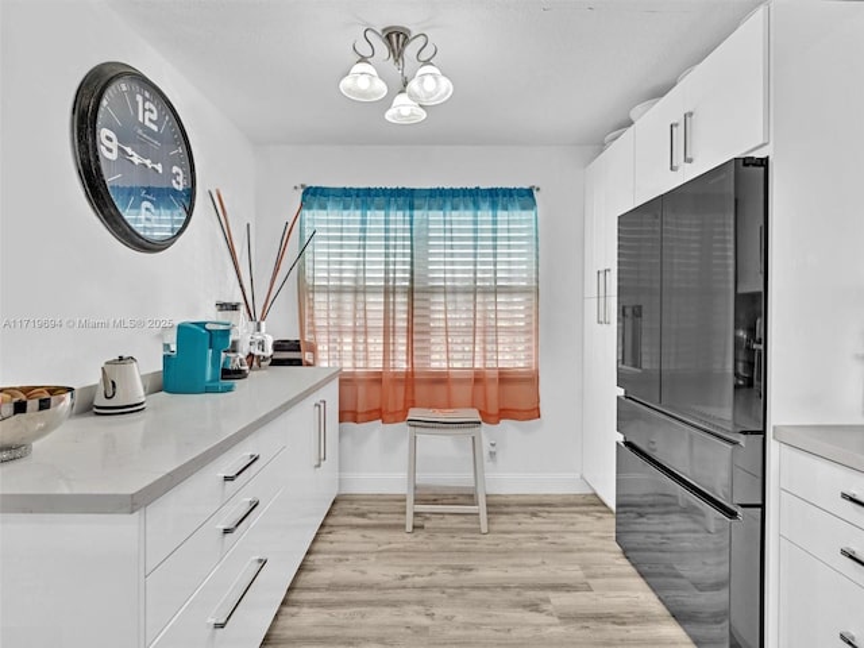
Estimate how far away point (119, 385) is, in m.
1.783
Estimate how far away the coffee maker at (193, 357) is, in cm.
221.7
